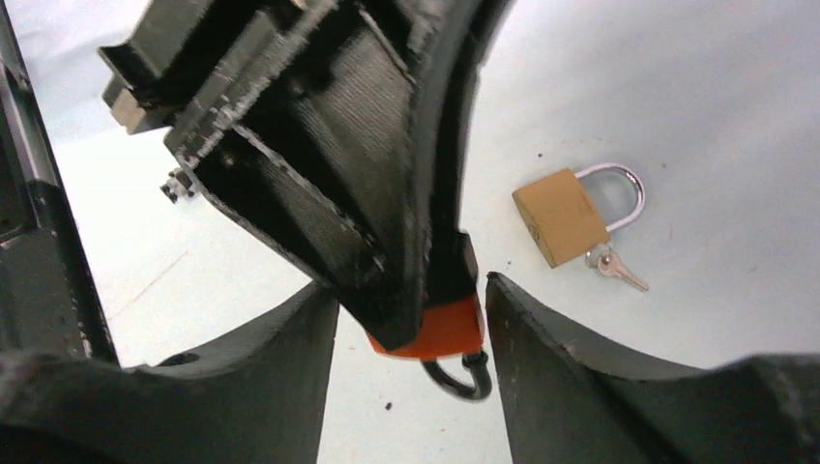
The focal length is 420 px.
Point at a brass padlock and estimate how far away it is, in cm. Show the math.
Pixel: (568, 227)
Opposite edges: (567, 169), (602, 242)
Size in the image = sqrt((602 - 567)^2 + (242 - 169)^2) = 81 px
Real size: about 6.3 cm
Distance from the camera = focal length * real size / size in the image = 420 * 6.3 / 81 = 32.7 cm
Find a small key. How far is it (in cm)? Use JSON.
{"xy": [610, 266], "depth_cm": 32.2}
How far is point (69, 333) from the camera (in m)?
0.31
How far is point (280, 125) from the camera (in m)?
0.10
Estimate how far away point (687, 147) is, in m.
0.35
